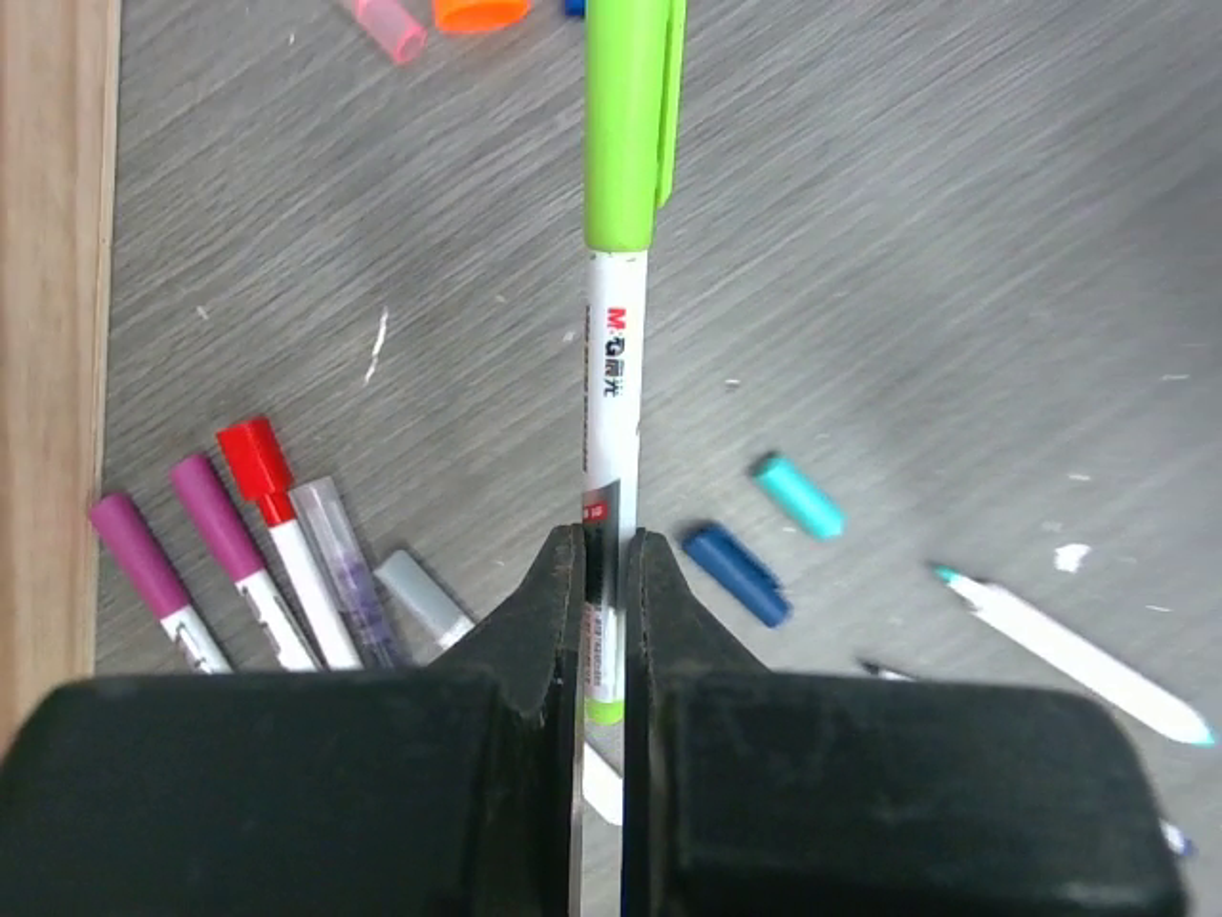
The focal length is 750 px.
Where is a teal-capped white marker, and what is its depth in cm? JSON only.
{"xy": [1100, 673], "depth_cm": 25.4}
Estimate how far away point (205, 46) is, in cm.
22.5
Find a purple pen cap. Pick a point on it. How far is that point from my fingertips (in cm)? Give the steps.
Where the fingertips would meet: at (600, 546), depth ≈ 14.9 cm
Purple pen cap: at (117, 520), depth ≈ 23.4 cm
Forward = object depth − fingertip depth = 23.4 − 14.9 = 8.5 cm
Right of the fingertips ≈ -15.4 cm
Down from the fingertips ≈ 0.2 cm
Distance = √(forward² + right² + down²) = √(8.5² + (-15.4)² + 0.2²) = 17.6 cm
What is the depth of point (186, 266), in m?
0.23
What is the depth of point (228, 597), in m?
0.25
